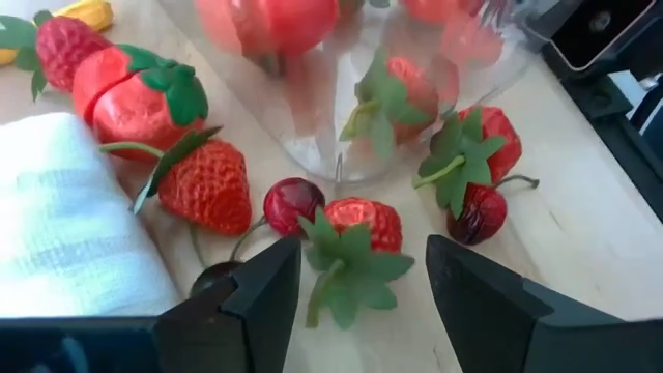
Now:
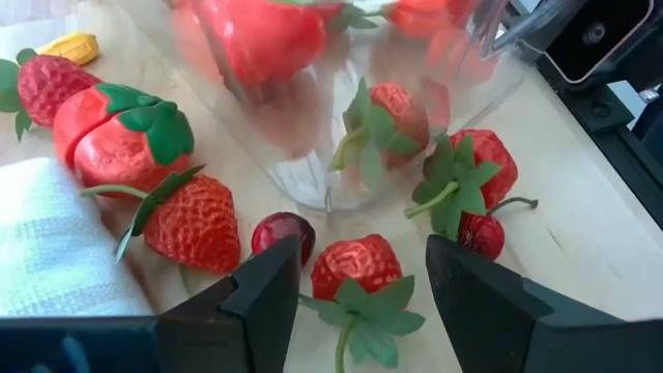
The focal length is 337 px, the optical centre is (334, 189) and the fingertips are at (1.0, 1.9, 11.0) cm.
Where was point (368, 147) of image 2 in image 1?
[379, 118]
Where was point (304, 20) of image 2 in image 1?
out of view
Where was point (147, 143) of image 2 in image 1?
[166, 103]
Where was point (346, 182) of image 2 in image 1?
[356, 153]
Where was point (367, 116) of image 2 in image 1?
[380, 87]
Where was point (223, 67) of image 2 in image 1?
[241, 34]
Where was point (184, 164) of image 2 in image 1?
[200, 127]
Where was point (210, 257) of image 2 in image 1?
[223, 217]
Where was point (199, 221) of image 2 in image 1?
[215, 179]
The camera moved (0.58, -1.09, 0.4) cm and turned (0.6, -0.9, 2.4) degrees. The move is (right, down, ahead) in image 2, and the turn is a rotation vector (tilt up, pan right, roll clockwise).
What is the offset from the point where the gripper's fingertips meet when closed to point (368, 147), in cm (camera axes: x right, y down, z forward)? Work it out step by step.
In image 1: (379, 118)
Lens distortion: small
With the camera's turn undone = (379, 118) rotated by (-0.6, 0.9, -2.4) degrees = (381, 120)
Shift in y = 120 - 147 = -27 px
Pixels from centre = 120 - 189 = -69 px
Depth = (focal length * move down - pixels from centre * move ahead) / shift = (337 * (-1.09) - (-69) * 0.4) / (-27) = (-367.33 - (-27.6)) / (-27) = -339.73 / (-27) = 12.6 cm
Right of the camera = (x - centre x) * depth / focal length = (368 - 334) * 12.6 / 337 = 1.3 cm
Down from the camera = (y - centre y) * depth / focal length = (147 - 189) * 12.6 / 337 = -1.6 cm
Offset = (right, down, depth) - fingertips = (1.3, -1.6, 12.6) - (1.0, 1.9, 11.0) = (0.3, -3.5, 1.6) cm
Would the fingertips close on that exact spot? no
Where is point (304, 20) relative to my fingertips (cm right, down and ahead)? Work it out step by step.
In image 1: out of view, so can't triangulate
Depth by eye ~ 12.5 cm
Right of the camera = (x - centre x) * depth / focal length = (304 - 334) * 12.5 / 337 = -1.1 cm
Down from the camera = (y - centre y) * depth / focal length = (20 - 189) * 12.5 / 337 = -6.3 cm
Offset = (right, down, depth) - fingertips = (-1.1, -6.3, 12.5) - (1.0, 1.9, 11.0) = (-2.1, -8.2, 1.5) cm
Would the fingertips close on that exact spot? no
